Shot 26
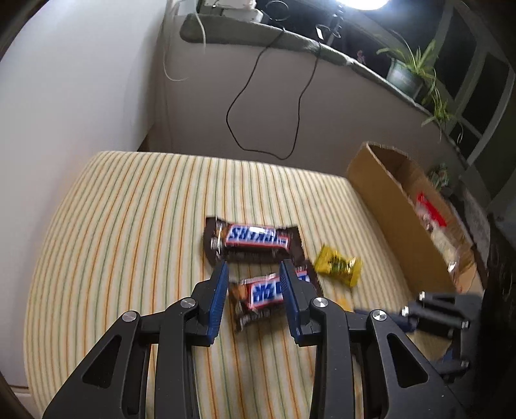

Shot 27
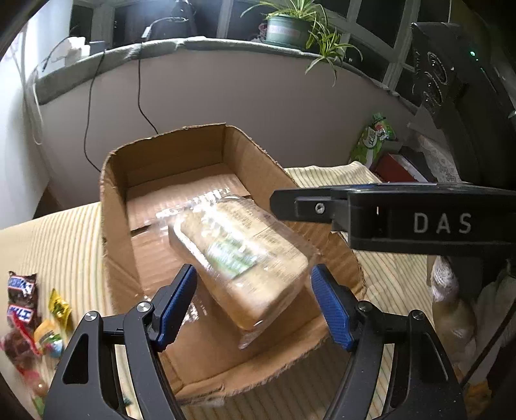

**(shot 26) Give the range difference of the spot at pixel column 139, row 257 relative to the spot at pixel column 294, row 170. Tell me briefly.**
Something like -12.2 cm.

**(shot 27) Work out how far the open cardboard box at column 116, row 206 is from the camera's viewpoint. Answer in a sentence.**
I'd say 17.1 cm.

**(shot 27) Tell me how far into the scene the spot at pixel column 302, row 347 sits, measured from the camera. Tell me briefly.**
10.1 cm.

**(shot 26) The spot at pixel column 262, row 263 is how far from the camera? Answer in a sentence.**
That's 14.5 cm.

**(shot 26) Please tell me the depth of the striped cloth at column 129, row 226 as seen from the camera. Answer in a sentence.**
It's roughly 14.4 cm from the lens.

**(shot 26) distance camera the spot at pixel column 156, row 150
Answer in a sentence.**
It's 53.0 cm away.

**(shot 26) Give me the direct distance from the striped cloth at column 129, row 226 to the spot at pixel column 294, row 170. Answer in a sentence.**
The distance is about 20.4 cm.

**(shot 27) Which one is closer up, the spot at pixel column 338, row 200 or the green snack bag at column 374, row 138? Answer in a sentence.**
The spot at pixel column 338, row 200 is nearer the lens.

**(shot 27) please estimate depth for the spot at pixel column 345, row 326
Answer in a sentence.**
It's 6.4 cm away.

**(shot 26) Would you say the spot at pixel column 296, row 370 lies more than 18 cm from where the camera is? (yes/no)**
no

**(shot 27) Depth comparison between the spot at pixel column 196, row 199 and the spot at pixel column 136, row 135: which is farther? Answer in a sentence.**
The spot at pixel column 136, row 135 is deeper.

